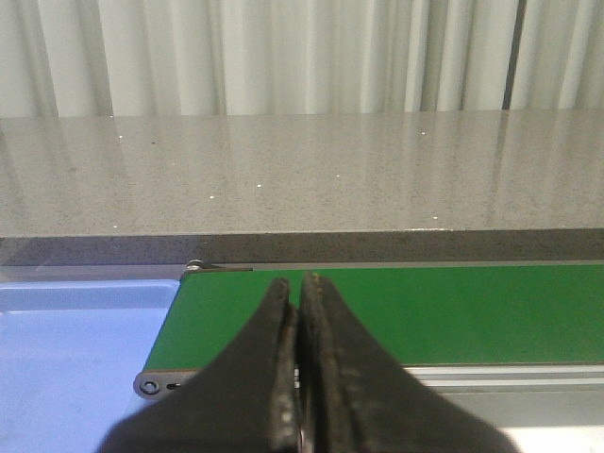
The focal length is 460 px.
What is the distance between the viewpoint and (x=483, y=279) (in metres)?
0.488

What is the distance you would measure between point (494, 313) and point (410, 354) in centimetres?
10.3

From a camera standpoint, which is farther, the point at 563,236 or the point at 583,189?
the point at 583,189

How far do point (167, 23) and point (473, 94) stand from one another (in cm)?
74.1

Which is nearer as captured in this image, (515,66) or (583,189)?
(583,189)

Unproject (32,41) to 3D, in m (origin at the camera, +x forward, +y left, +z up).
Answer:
(1.093, 0.633, 0.386)

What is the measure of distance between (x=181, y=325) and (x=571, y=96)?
1079 mm

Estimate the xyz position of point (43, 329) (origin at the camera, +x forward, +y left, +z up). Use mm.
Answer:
(541, 300, -144)

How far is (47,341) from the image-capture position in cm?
52.3

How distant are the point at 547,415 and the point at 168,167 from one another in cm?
63.3

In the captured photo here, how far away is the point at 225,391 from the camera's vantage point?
0.223 feet

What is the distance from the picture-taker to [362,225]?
563 mm

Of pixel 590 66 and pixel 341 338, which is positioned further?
pixel 590 66

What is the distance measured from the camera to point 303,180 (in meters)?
0.714

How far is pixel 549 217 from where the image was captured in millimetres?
571

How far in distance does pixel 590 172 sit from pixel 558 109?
1.589 feet

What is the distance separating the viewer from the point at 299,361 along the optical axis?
0.359 feet

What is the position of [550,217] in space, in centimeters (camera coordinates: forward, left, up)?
(57.1, -30.3, -1.5)

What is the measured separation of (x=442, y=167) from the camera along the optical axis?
755 millimetres

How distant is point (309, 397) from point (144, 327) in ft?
1.615

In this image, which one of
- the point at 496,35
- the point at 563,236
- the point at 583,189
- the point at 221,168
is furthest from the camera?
the point at 496,35

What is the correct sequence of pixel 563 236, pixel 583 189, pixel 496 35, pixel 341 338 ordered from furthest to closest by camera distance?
pixel 496 35, pixel 583 189, pixel 563 236, pixel 341 338

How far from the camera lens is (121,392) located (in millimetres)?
451
